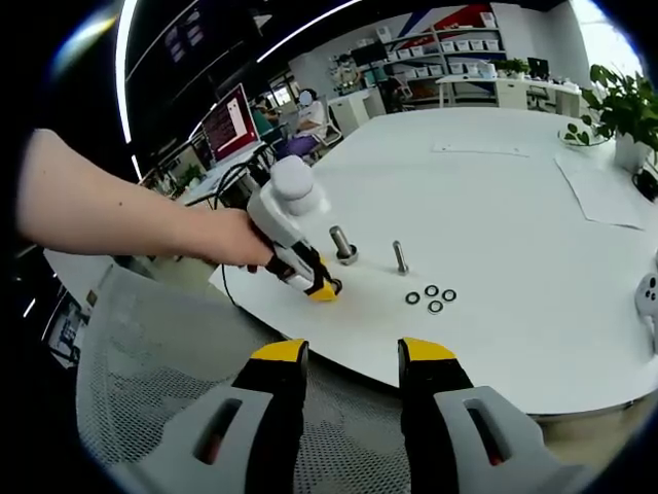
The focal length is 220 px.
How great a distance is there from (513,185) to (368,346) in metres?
0.413

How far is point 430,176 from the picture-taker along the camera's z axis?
460 millimetres

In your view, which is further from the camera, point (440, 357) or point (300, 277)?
point (300, 277)

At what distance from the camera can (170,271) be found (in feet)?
8.833

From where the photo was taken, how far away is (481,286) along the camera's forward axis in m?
0.239

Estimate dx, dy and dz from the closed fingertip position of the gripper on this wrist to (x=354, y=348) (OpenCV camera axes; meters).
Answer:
(0.002, 0.074, 0.125)

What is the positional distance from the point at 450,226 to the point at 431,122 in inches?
25.59

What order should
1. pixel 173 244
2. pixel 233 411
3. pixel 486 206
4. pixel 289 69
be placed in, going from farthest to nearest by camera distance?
pixel 289 69 > pixel 486 206 > pixel 173 244 > pixel 233 411

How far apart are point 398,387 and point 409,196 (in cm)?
36.1

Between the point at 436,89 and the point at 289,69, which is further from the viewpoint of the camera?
the point at 289,69

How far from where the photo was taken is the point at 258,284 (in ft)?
1.364

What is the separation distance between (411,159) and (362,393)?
0.563 m

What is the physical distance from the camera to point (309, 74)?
416.2 centimetres

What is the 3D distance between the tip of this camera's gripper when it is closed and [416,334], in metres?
0.142

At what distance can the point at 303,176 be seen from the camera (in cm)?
18.6

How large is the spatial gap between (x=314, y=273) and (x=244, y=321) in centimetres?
20.0

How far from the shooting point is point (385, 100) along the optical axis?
356.9 cm

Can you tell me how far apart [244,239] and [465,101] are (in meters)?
5.338

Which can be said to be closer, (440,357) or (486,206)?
(440,357)

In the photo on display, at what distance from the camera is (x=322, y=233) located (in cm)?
45.4

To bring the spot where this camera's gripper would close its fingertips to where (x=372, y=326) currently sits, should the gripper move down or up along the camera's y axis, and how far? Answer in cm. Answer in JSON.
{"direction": "down", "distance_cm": 4.9}

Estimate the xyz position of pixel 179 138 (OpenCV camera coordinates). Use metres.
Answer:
(-4.066, -2.654, 3.725)

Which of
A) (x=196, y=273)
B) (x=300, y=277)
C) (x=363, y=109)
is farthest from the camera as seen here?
(x=363, y=109)

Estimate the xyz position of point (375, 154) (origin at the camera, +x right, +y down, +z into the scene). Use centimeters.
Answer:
(10.4, -29.5, 66.0)

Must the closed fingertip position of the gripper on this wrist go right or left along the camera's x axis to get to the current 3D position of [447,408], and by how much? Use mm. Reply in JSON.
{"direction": "right", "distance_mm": 22}

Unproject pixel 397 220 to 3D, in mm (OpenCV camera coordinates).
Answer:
(99, -46, 393)

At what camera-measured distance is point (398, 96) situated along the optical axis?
3564 millimetres
